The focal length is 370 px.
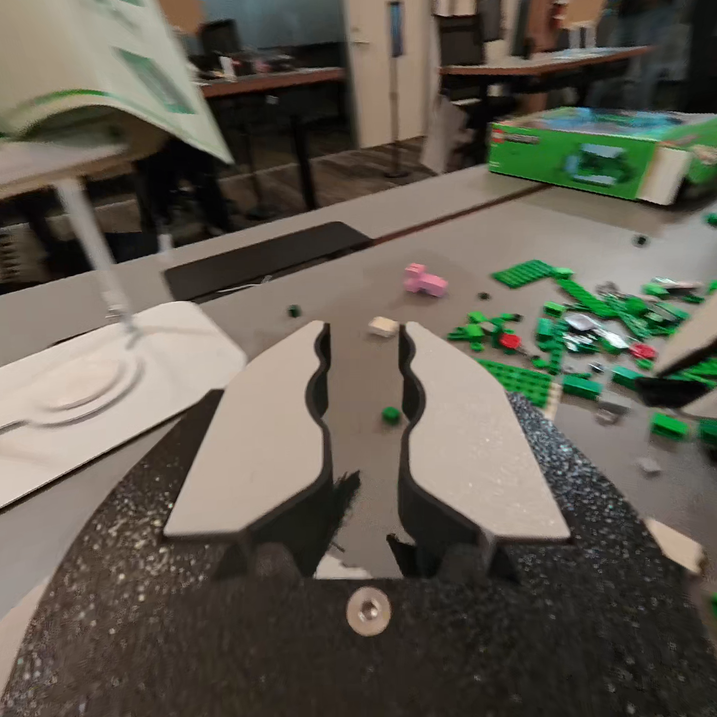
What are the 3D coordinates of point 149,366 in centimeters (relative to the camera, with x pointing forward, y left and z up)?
(31.9, 17.7, -0.6)

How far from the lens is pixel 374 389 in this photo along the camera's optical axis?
0.923 ft

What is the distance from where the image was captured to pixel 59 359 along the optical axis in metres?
0.333

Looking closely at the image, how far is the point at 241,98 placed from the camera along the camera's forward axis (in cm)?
140.8

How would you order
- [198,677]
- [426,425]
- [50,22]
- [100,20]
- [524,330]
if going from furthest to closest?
[524,330], [100,20], [50,22], [426,425], [198,677]

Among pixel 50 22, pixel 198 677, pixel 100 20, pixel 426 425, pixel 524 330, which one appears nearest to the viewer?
pixel 198 677

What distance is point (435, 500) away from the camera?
0.068 meters

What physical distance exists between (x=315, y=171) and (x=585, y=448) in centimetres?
381.1

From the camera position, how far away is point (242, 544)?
0.063m

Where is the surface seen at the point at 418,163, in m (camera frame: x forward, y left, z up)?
(3.446, -0.570, 1.829)

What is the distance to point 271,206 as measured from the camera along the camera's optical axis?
2.753 m

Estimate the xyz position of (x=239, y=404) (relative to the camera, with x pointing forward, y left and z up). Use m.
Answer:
(0.090, 0.029, -0.011)

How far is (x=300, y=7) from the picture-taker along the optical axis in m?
3.134

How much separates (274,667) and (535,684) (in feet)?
0.101

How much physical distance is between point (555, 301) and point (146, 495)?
370 mm

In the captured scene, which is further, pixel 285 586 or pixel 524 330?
pixel 524 330

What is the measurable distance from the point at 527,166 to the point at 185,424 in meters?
0.710

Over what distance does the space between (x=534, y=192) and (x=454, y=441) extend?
2.074 ft

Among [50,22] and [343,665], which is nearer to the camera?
[343,665]

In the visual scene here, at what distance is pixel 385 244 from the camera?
1.565 ft

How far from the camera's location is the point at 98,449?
10.01 inches

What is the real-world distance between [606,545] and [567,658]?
0.023m
